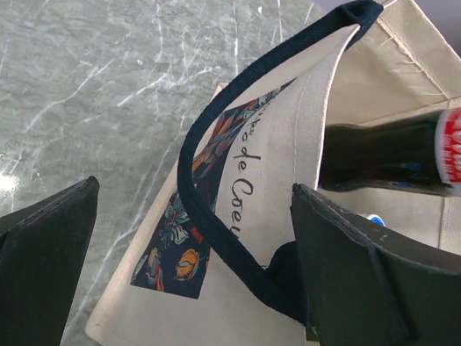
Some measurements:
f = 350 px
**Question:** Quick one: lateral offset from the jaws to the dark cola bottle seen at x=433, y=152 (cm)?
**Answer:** Right 14.5 cm

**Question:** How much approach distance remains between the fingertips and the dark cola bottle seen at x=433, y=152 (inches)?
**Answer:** 2.0 in

